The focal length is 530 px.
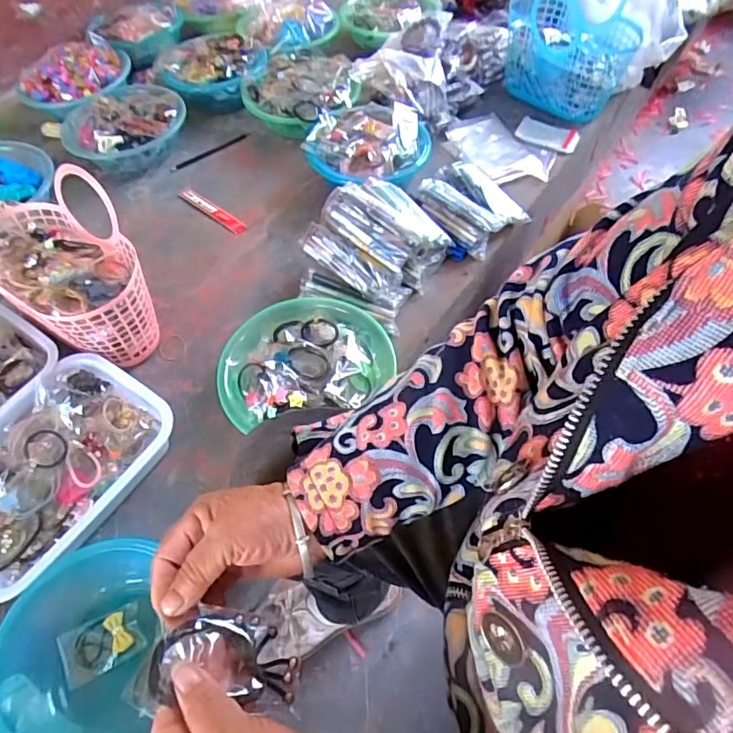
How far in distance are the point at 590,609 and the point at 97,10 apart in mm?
1771

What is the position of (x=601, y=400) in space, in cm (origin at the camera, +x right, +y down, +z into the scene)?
(7.7, 1.1, 17.3)

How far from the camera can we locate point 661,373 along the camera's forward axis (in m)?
0.159

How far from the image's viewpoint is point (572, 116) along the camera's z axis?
1104 mm

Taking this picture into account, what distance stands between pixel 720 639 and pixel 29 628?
0.675m

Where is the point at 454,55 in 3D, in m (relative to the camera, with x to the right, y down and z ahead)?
(0.189, -0.666, 1.127)

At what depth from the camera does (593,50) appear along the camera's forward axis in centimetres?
103.9

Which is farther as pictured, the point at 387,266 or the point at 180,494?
the point at 387,266

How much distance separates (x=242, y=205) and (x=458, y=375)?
78.5 centimetres

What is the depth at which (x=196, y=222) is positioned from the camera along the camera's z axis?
3.299 ft

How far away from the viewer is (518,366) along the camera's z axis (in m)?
0.349

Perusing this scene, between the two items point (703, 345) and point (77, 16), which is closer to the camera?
point (703, 345)

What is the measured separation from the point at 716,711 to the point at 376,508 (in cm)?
23.8

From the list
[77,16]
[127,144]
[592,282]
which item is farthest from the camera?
[77,16]

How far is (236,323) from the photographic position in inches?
34.07

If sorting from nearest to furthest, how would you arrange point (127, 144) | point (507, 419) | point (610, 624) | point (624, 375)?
point (610, 624) → point (624, 375) → point (507, 419) → point (127, 144)

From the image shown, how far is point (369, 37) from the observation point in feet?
4.199

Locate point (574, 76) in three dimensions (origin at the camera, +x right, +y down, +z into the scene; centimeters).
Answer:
(41.3, -57.6, 104.4)

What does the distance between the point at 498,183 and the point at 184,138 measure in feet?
2.231

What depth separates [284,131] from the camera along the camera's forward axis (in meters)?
1.101

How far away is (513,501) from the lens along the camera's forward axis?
0.767 feet

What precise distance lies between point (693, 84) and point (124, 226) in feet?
5.319

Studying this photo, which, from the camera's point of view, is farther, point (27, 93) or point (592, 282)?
point (27, 93)
